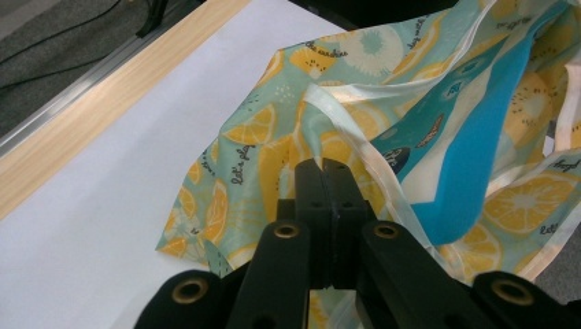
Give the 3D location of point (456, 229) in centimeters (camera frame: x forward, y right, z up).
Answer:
(11.1, 6.3, -2.5)

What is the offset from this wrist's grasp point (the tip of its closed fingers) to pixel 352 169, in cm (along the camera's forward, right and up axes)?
(1.2, 1.6, 0.4)

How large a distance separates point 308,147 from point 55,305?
0.292 meters

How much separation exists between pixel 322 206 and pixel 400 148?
0.237 ft

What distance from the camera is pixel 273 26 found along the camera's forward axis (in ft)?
1.481

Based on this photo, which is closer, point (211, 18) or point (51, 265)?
point (51, 265)

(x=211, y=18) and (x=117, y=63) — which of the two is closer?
(x=211, y=18)

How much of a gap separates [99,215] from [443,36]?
0.338 meters

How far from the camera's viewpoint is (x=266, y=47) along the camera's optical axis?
0.431 meters

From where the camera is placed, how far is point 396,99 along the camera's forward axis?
0.529 feet

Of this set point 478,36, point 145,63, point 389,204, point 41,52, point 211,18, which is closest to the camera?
point 389,204

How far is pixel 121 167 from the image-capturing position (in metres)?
0.328

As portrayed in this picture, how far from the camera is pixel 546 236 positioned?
14.0cm

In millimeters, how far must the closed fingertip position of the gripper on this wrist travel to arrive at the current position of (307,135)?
28

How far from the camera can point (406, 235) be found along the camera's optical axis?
0.070m

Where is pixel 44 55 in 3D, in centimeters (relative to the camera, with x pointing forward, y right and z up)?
(112.3, -93.6, 41.4)

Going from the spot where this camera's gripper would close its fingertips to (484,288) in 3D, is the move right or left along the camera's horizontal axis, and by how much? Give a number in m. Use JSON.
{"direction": "right", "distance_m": 0.026}

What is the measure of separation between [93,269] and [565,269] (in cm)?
139.9

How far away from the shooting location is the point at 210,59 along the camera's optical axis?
0.408 metres

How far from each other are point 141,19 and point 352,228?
4.892ft

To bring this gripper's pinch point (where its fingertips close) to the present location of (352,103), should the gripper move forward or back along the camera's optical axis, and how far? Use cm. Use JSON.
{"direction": "forward", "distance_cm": 4.5}

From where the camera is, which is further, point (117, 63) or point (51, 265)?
point (117, 63)

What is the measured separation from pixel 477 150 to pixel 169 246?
268 millimetres

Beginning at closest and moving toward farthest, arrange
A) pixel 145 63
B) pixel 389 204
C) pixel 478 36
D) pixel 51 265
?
pixel 389 204 → pixel 478 36 → pixel 51 265 → pixel 145 63

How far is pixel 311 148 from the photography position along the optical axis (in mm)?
128

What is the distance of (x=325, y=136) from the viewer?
128 mm

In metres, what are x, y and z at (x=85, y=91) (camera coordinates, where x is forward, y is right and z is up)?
(1.060, -0.735, 0.263)
